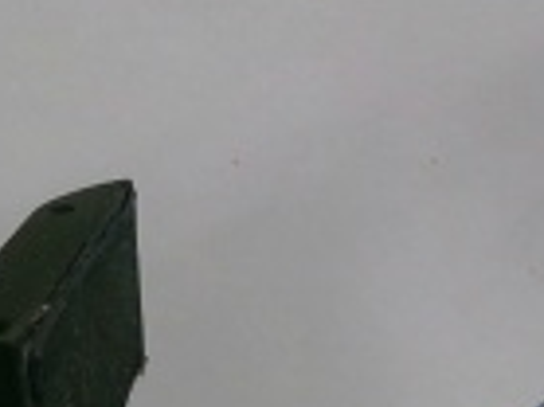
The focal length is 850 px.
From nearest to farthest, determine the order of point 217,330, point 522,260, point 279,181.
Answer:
point 217,330
point 279,181
point 522,260

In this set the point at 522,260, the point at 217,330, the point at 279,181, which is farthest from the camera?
the point at 522,260

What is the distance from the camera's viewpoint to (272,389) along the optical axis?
24.9cm

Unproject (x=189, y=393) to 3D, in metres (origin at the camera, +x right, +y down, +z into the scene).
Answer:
(-0.023, 0.053, 0.239)

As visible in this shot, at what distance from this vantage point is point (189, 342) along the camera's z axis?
9.74 inches

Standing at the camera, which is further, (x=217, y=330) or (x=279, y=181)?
(x=279, y=181)

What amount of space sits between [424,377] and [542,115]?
0.498 feet

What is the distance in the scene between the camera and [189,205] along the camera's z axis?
274 millimetres

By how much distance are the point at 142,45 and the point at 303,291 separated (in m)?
0.107

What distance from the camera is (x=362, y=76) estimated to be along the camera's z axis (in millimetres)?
339

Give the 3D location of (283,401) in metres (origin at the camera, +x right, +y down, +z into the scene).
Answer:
(0.004, 0.058, 0.248)

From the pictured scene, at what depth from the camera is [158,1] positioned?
321 mm

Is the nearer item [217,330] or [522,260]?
[217,330]

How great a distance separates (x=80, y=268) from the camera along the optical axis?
0.084m

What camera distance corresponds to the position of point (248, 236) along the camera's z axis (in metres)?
0.276

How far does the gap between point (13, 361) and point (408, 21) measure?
322mm

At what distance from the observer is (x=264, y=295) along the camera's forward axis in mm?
265

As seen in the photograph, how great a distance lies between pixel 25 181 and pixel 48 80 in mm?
42

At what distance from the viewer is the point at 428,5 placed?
37.9 cm

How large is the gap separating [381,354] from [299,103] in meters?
0.101

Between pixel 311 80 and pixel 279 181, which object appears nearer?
pixel 279 181

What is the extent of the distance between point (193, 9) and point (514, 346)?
6.72 inches

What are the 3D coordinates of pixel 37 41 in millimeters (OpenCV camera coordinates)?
(-78, -54, 290)
